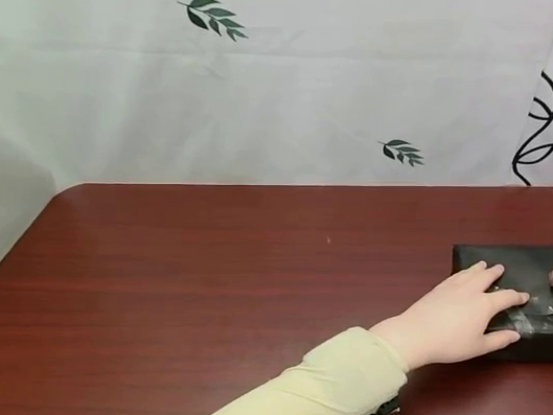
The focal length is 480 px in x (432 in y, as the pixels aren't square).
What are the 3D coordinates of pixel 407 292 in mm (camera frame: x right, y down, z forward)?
(147, 108, 529)

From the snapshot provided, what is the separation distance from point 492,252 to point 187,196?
448 mm

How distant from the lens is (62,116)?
2.180ft

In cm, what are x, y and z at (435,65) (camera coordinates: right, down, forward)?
(17.6, -17.7, 52.8)

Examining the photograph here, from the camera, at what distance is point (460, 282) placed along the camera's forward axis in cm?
41.5

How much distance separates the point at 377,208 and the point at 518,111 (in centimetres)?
22.9

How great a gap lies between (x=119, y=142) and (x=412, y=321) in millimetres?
493

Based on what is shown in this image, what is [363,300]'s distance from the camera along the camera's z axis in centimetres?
53.0

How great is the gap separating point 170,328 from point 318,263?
18.3 centimetres

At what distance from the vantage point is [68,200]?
767 millimetres

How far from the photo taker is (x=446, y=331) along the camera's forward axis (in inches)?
14.09

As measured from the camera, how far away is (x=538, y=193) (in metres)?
0.635

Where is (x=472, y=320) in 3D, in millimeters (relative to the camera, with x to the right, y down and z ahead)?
(158, 102, 365)

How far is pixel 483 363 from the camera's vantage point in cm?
44.8

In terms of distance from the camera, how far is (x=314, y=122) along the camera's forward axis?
2.039 ft

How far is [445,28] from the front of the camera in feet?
1.625

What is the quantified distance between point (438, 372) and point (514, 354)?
7.8cm

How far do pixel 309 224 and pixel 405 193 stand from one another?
15.2 cm
